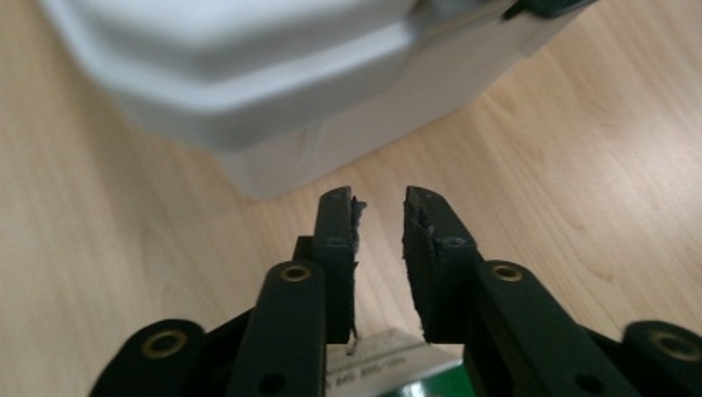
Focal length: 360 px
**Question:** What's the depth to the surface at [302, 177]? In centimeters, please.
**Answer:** 18.0cm

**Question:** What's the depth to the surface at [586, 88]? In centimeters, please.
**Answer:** 24.1cm

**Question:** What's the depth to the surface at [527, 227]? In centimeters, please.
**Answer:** 21.1cm

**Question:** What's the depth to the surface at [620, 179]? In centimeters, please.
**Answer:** 22.9cm

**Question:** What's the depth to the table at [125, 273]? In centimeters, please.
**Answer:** 17.2cm

